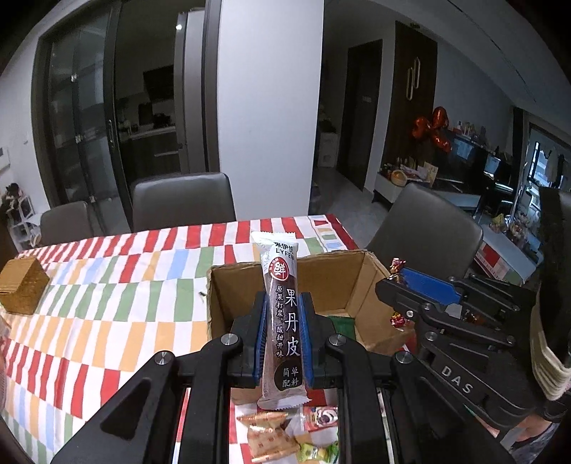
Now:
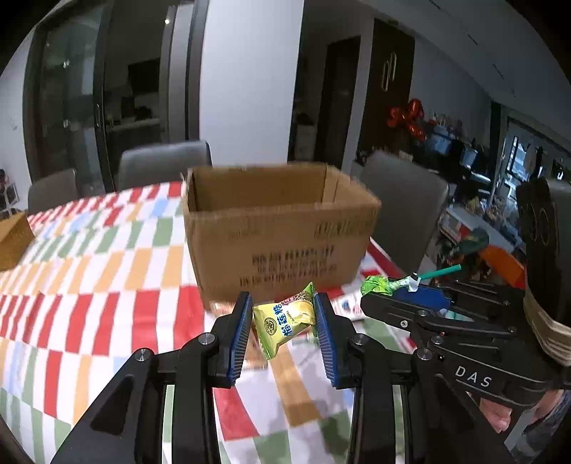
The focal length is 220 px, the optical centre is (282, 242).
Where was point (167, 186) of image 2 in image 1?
[184, 231]
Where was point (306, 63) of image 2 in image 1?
[327, 68]
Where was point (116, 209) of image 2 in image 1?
[132, 259]
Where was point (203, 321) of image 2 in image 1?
[234, 414]
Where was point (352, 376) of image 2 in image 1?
on the gripper
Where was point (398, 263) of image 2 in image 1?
hidden
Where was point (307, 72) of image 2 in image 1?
[328, 77]
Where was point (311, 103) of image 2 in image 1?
[334, 110]
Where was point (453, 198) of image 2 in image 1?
[476, 210]
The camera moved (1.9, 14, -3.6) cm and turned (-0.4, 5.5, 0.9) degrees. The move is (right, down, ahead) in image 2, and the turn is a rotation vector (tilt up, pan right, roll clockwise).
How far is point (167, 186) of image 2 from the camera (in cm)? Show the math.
Same point in image 1: (184, 231)
Lens distortion: too large to triangulate
Estimated depth ≈ 59.9 cm
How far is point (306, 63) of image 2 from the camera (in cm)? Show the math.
Same point in image 1: (327, 68)
Lens distortion: too large to triangulate
Estimated depth ≈ 291.0 cm
